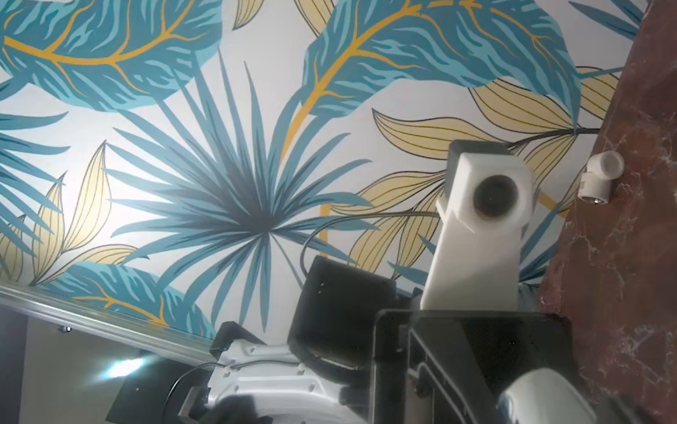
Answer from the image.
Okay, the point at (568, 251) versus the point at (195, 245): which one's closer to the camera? the point at (568, 251)
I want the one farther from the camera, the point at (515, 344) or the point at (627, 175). the point at (627, 175)
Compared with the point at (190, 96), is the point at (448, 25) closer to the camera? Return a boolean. true
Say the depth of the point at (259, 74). 69.0 centimetres
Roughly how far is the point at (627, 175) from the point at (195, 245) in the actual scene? 68.8 centimetres
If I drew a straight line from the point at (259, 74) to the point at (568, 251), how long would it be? 53.3 centimetres
